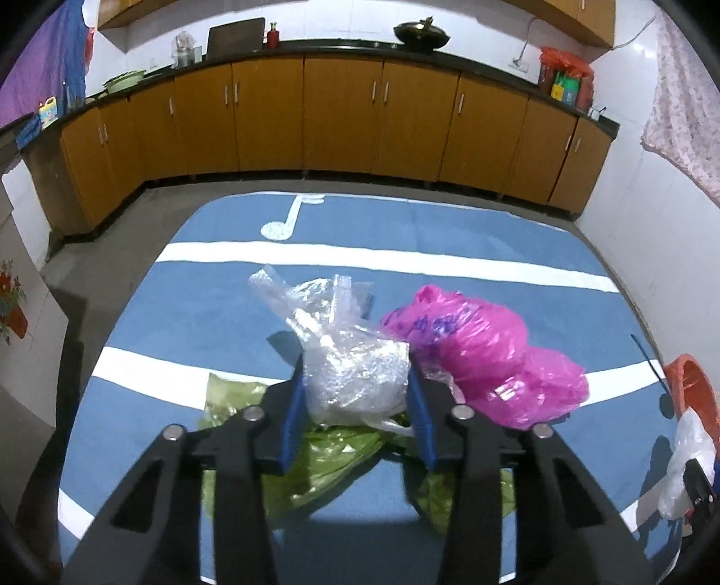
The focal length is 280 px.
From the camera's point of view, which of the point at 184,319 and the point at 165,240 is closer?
the point at 184,319

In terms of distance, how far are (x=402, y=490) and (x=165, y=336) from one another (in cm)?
18.6

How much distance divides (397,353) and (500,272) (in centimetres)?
18.5

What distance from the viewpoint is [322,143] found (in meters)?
1.268

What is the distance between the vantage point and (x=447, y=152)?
4.213 ft

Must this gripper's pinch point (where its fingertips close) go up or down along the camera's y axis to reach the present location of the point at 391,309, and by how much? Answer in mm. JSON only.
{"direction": "up", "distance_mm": 24}

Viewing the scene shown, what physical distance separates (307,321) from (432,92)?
1.403m

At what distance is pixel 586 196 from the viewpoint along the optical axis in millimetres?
1338

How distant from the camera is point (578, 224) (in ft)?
4.885

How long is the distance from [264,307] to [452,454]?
166mm

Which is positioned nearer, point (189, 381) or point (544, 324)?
point (189, 381)

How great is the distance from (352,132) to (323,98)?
0.766 feet

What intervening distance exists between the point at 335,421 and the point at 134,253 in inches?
52.99

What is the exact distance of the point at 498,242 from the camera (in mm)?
279

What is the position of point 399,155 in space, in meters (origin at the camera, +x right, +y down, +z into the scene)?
(0.208, -0.732, 1.317)

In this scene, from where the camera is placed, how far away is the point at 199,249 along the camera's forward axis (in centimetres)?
23.6

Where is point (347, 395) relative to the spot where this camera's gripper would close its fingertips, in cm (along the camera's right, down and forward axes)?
(-0.4, 0.3, -3.0)

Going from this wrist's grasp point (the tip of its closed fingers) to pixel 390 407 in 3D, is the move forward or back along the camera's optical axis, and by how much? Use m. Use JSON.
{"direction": "back", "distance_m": 0.026}

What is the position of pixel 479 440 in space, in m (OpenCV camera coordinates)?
(0.032, 0.039, 0.063)

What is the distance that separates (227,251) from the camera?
23.5 centimetres

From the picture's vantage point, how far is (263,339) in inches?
6.90

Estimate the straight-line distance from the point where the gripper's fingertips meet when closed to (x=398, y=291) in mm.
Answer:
99

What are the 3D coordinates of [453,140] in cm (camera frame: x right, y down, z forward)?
(49.1, -80.8, 122.8)

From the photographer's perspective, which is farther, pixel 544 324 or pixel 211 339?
pixel 544 324

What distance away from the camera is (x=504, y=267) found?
0.249 m

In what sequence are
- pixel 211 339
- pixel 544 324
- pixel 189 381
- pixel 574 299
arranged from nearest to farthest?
1. pixel 189 381
2. pixel 211 339
3. pixel 544 324
4. pixel 574 299

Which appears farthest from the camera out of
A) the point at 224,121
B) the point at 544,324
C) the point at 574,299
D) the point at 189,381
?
the point at 224,121
